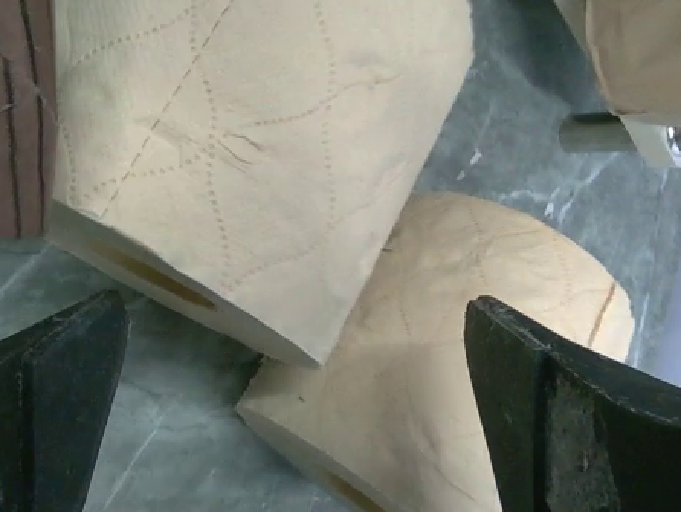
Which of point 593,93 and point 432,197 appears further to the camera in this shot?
point 593,93

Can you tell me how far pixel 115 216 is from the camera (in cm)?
10.5

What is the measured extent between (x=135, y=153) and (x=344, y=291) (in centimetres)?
6.7

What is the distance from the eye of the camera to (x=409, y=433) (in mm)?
177

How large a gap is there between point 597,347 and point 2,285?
194 millimetres

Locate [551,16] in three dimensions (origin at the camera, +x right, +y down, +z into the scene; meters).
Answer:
(0.125, -0.142, 0.354)

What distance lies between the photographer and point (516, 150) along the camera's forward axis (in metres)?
0.346

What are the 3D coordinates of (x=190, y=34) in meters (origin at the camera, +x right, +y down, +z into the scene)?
(-0.029, -0.042, 0.112)

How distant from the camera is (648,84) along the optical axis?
24.5 cm

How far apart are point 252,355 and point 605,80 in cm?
18.9

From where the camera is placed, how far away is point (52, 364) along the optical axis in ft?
0.338

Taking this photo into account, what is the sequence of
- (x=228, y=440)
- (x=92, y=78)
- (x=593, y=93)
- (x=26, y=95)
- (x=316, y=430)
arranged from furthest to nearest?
(x=593, y=93), (x=228, y=440), (x=316, y=430), (x=92, y=78), (x=26, y=95)

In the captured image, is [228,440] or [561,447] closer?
[561,447]

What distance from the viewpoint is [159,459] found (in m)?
0.225

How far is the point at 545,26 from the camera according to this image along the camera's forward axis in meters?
0.351

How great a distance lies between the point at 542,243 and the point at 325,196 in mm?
102

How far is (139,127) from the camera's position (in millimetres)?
106

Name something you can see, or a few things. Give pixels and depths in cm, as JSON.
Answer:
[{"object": "tan roll", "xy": [260, 103], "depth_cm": 11.9}]
